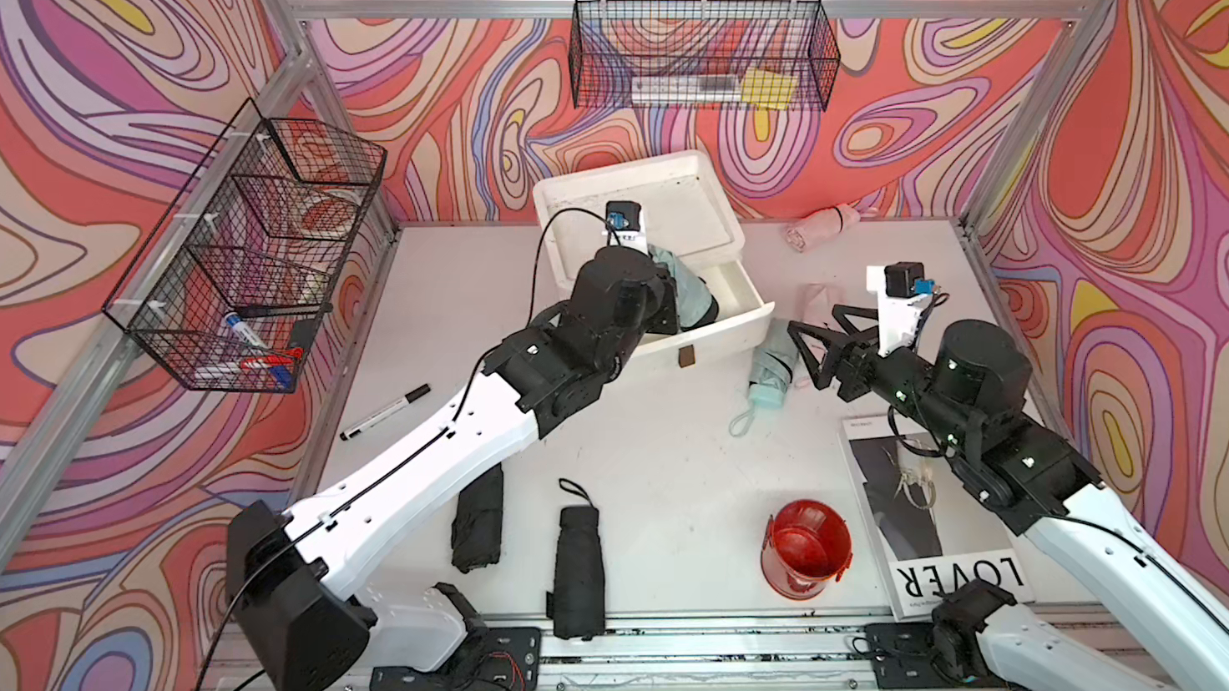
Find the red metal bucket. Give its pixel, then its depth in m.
(808, 545), 0.824 m
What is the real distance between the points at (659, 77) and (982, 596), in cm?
85.7
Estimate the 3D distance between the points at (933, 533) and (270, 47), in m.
1.159
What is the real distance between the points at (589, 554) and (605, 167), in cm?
54.9
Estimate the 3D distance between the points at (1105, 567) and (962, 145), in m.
0.856
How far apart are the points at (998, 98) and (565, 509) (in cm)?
98.4
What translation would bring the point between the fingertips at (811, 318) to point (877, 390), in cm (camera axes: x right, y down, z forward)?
4.5, 6.8, -8.5
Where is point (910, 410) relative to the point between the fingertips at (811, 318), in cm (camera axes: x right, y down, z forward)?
7.2, 8.5, -10.1
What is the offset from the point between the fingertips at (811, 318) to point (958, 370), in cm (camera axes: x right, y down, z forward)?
7.7, 3.4, -18.5
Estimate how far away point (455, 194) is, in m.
1.213
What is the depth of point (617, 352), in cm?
55.8
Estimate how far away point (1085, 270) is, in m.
0.941
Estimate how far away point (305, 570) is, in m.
0.397
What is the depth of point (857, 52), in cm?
99.4
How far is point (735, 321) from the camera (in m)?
0.812
